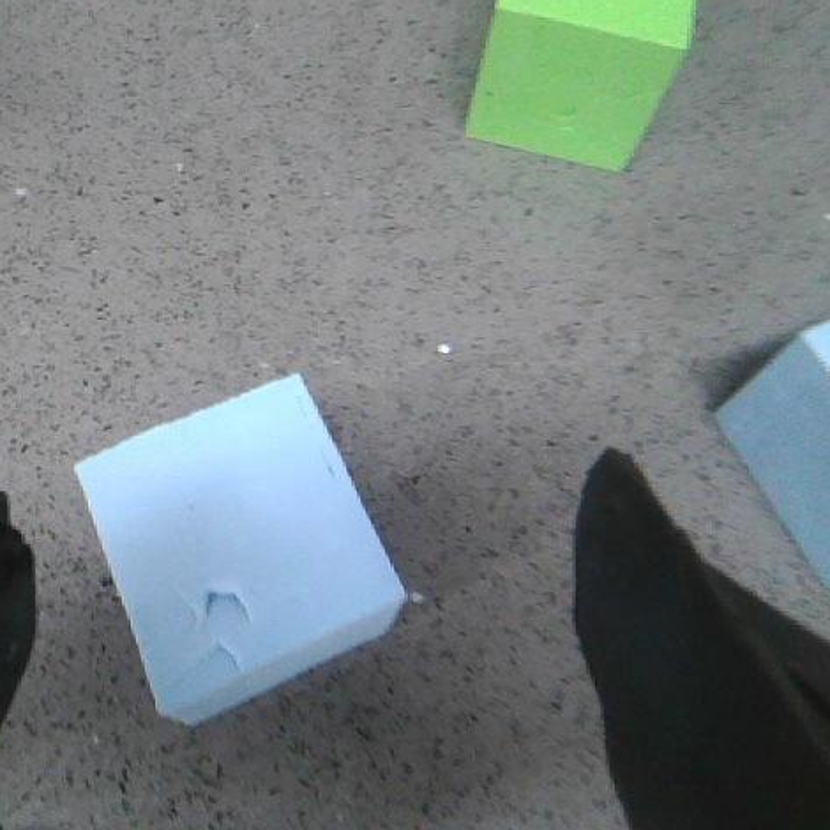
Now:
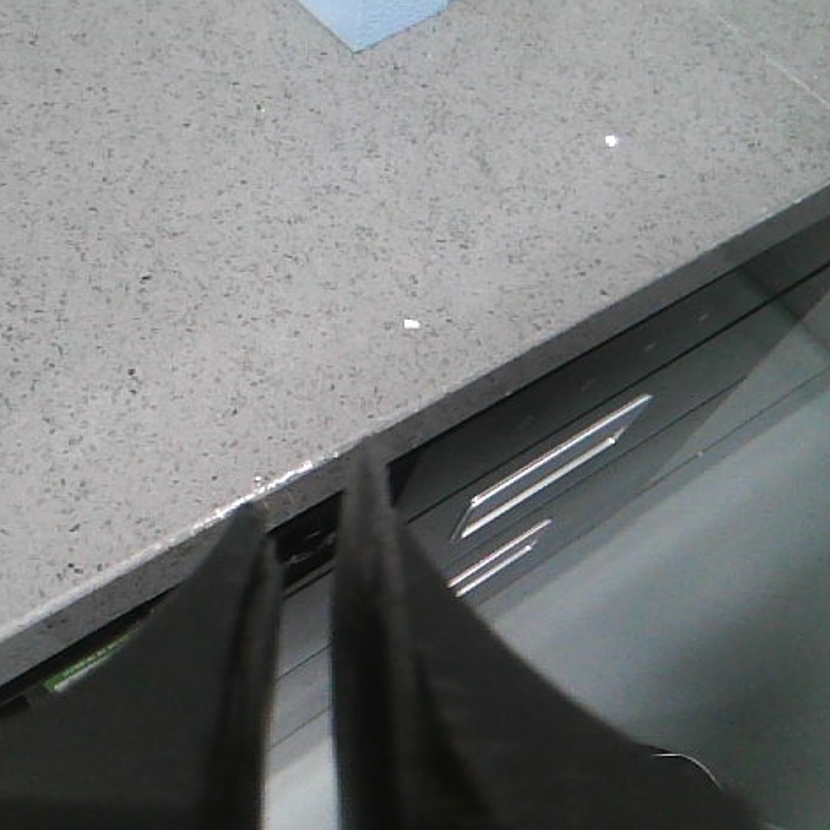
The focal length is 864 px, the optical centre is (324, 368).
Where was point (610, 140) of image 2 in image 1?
out of view
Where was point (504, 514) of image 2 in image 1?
out of view
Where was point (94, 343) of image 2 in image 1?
out of view
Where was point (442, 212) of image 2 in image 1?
out of view
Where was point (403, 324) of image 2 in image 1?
out of view
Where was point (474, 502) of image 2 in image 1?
out of view
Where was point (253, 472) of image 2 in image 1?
out of view
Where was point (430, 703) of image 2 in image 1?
on the gripper
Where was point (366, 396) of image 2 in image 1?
out of view
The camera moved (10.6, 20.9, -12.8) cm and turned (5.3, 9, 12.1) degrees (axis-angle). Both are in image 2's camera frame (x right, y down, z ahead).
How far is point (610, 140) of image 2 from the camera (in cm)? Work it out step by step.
In image 1: out of view, so can't triangulate
Depth: about 38.4 cm
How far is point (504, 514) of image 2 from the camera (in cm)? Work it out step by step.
In image 1: out of view, so can't triangulate
Depth: about 65.5 cm
